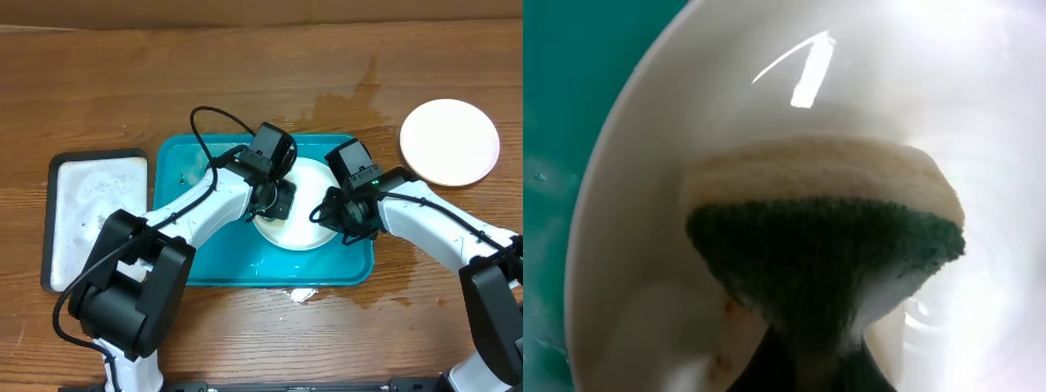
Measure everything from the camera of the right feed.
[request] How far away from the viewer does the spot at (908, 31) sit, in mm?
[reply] Somewhere near 86mm.
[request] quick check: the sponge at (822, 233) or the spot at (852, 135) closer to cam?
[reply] I'd say the sponge at (822, 233).
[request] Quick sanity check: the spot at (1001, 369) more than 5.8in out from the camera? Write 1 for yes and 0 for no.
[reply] 0
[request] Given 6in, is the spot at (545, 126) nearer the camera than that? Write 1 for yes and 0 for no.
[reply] 1
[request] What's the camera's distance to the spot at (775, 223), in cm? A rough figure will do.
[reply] About 7cm.
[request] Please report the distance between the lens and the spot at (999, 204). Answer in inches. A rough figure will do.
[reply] 4in, roughly.
